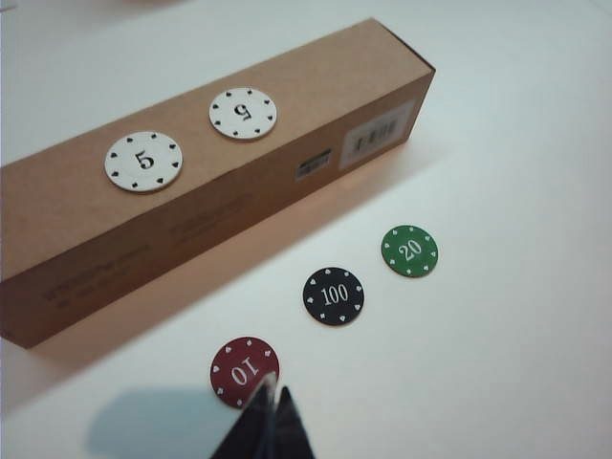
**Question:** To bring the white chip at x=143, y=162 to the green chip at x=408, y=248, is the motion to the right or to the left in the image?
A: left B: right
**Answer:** B: right

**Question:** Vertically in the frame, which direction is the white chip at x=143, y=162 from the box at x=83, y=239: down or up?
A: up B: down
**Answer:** A: up

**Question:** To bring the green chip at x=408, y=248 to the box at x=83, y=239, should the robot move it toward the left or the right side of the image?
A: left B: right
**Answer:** A: left

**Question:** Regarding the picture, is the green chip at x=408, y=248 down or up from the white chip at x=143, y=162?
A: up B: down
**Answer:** B: down

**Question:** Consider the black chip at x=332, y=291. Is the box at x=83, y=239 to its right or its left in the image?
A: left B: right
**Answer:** A: left

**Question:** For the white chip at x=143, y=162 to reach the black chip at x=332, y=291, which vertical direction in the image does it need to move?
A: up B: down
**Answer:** B: down

